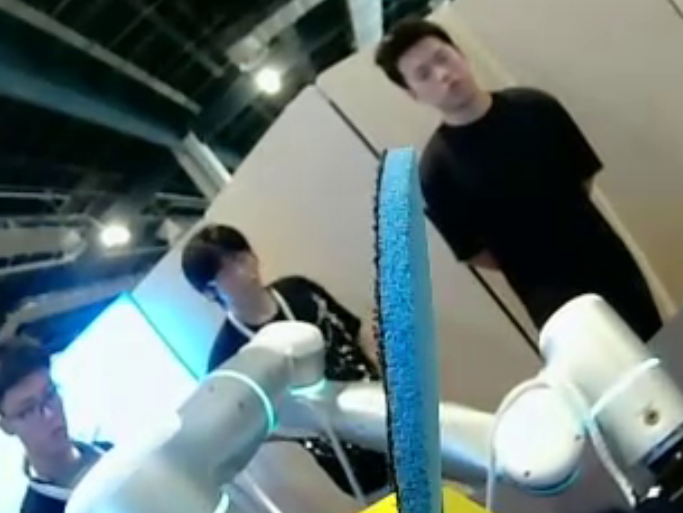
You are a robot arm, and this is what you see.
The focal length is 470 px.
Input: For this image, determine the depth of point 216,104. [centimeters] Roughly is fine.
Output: About 612 centimeters
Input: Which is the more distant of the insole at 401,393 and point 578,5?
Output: Point 578,5
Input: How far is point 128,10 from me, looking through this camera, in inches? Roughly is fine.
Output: About 154 inches
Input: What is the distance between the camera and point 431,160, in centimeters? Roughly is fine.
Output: About 127 centimeters
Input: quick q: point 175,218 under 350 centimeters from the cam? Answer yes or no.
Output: No
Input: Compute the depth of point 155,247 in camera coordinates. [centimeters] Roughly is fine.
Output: About 641 centimeters
